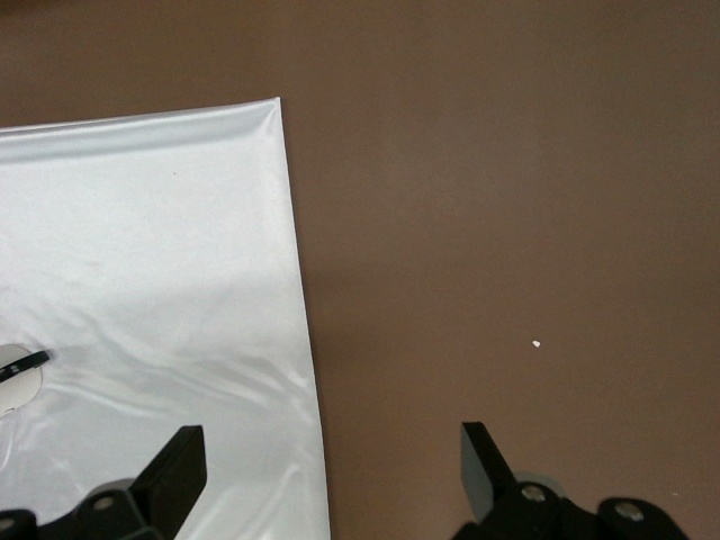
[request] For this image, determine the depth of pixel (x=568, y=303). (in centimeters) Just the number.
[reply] 58.0
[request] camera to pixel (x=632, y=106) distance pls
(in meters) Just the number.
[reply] 0.552
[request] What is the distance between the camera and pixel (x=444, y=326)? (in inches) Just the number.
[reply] 23.0
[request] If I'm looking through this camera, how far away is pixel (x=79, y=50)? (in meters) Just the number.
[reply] 0.553
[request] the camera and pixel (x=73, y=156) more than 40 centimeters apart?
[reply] Yes
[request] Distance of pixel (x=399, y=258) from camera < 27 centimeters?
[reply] No
